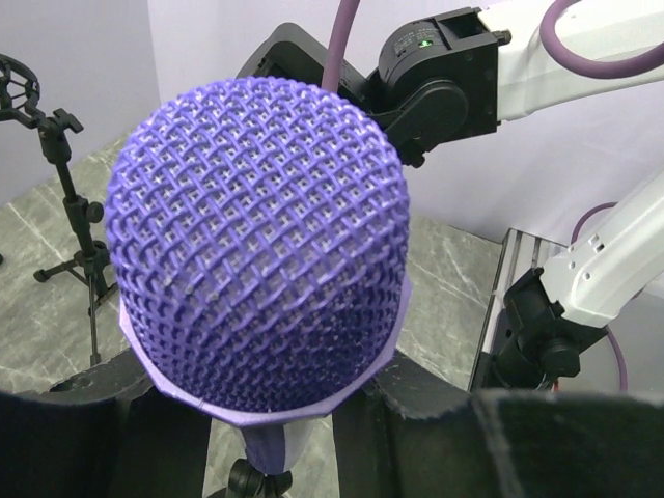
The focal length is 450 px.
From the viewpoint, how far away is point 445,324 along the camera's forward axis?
0.599 meters

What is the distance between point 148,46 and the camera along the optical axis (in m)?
0.810

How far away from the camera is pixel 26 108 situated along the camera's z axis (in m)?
0.383

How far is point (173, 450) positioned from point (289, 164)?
2.44 inches

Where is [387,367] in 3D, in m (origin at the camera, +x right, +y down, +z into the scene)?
(0.010, 0.023, 0.086)

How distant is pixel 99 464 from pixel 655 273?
0.447 m

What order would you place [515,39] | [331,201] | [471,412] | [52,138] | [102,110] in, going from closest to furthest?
1. [471,412]
2. [331,201]
3. [515,39]
4. [52,138]
5. [102,110]

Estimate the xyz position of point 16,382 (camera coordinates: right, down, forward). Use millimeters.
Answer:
(-340, 144, 451)

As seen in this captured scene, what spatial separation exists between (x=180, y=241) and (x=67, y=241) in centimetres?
65.8

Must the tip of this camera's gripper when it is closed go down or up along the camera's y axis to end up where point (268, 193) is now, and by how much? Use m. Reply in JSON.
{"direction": "up", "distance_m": 0.026}

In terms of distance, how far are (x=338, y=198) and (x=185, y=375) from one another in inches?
1.32

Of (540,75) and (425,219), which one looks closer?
(540,75)

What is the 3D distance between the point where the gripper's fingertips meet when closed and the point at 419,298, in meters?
0.499

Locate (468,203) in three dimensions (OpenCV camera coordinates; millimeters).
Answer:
(226, -75, 768)

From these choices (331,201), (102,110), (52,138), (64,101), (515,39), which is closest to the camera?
(331,201)

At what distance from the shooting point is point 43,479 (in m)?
0.046

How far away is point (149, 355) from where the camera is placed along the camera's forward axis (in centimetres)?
6.5

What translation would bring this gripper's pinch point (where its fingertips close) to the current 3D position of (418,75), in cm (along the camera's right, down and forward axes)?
(6.8, -11.8, 11.4)

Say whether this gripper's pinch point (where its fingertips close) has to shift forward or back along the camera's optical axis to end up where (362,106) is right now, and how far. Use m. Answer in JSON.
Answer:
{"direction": "forward", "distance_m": 0.135}

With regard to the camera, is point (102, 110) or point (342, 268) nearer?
point (342, 268)

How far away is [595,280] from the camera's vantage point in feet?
1.320

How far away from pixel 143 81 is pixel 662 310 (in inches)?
37.06

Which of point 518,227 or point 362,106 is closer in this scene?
point 362,106

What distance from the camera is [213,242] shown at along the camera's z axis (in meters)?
0.056

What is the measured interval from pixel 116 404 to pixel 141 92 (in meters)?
0.904

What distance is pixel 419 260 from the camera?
682 millimetres

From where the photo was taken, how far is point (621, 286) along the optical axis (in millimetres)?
400
